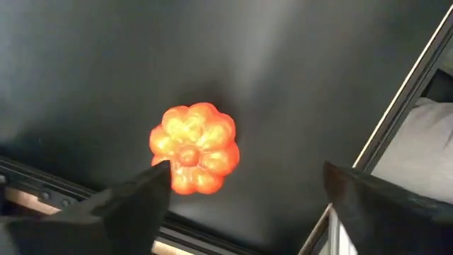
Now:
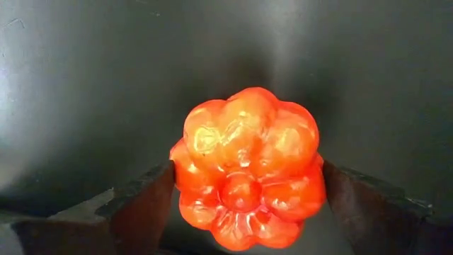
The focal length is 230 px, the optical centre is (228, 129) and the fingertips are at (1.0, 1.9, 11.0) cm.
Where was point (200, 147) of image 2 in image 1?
[170, 129]
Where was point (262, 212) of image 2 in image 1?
[199, 168]
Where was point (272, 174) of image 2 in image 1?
[207, 147]
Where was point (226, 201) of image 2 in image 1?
[180, 160]
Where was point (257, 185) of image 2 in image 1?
[198, 152]
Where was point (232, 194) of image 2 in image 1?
[184, 156]
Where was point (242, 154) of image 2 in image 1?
[193, 135]
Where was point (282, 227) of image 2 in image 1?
[210, 178]
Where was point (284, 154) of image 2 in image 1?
[215, 138]
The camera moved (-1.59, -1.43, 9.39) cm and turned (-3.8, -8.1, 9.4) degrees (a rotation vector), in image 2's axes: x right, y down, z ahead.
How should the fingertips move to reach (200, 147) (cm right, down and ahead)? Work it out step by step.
Match in image 1: (170, 129)
Lens distortion: small
Without the rotation = (170, 129) rotated by (3.8, 8.1, -9.4) degrees = (203, 121)
Parallax in y = 121 - 147 = -26 px
Pixels from centre = 121 - 129 = -8 px
Depth = (focal length * move down - pixels from centre * move ahead) / parallax = (230 * (-1.43) - (-8) * 9.39) / (-26) = (-328.9 - (-75.12)) / (-26) = -253.78 / (-26) = 9.8 cm
Right of the camera = (x - centre x) * depth / focal length = (200 - 228) * 9.8 / 230 = -1.2 cm
Down from the camera = (y - centre y) * depth / focal length = (147 - 129) * 9.8 / 230 = 0.8 cm
Offset = (right, down, depth) - fingertips = (-1.2, 0.8, 9.8) - (1.0, 1.9, 11.0) = (-2.2, -1.1, -1.2) cm
Would closing now pinch that exact spot? maybe
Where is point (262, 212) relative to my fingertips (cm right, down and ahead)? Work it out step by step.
Match in image 1: (199, 168)
Lens distortion: small
Without the rotation = (199, 168) rotated by (3.8, 8.1, -9.4) degrees = (237, 154)
Parallax in y = 154 - 212 = -58 px
Pixels from centre = 154 - 129 = 25 px
Depth = (focal length * move down - pixels from centre * move ahead) / parallax = (230 * (-1.43) - 25 * 9.39) / (-58) = (-328.9 - 234.75) / (-58) = -563.65 / (-58) = 9.7 cm
Right of the camera = (x - centre x) * depth / focal length = (262 - 228) * 9.7 / 230 = 1.4 cm
Down from the camera = (y - centre y) * depth / focal length = (212 - 129) * 9.7 / 230 = 3.5 cm
Offset = (right, down, depth) - fingertips = (1.4, 3.5, 9.7) - (1.0, 1.9, 11.0) = (0.4, 1.6, -1.3) cm
Would closing now pinch that exact spot? maybe
